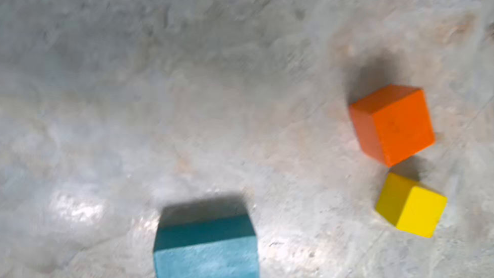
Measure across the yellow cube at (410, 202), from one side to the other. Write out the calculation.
Actual size ≈ 2.6 cm
Edge pixels: (399, 229), (419, 183)
Apparent size = √((419 - 399)² + (229 - 183)²) = 50 px
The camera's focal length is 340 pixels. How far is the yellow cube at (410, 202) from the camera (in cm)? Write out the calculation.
Distance = focal length · actual size / apparent size = 340 · 2.6 / 50 = 17.7 cm
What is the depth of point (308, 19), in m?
0.174
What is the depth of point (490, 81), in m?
0.209
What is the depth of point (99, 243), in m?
0.175
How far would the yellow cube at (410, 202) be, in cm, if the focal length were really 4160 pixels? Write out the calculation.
Distance = focal length · actual size / apparent size = 4160 · 2.6 / 50 = 216.3 cm
